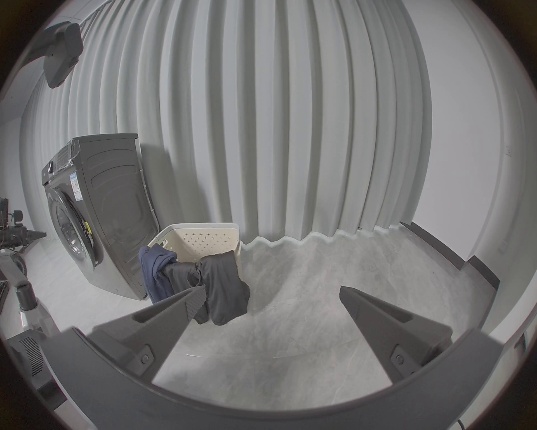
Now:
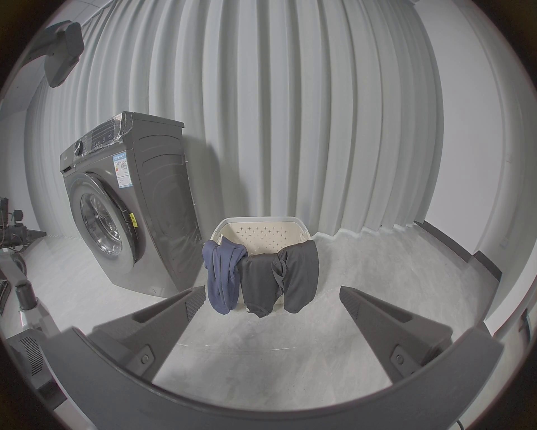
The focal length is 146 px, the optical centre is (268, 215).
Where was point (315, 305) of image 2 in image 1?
[258, 317]
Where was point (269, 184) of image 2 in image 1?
[226, 187]
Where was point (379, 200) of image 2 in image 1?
[354, 201]
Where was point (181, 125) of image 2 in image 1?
[134, 137]
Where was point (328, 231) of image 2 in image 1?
[295, 235]
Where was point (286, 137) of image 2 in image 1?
[237, 137]
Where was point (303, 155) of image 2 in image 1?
[259, 155]
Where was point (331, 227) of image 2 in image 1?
[296, 231]
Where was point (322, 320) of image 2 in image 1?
[262, 334]
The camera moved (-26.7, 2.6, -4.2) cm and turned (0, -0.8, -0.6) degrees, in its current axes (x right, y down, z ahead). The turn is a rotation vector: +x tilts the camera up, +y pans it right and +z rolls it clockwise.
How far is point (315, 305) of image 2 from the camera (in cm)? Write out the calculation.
In image 1: (258, 317)
Lens distortion: too large to triangulate
Depth by eye: about 62.3 cm
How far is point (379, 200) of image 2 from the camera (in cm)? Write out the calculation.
In image 1: (354, 201)
Lens distortion: too large to triangulate
Depth by eye: about 104.4 cm
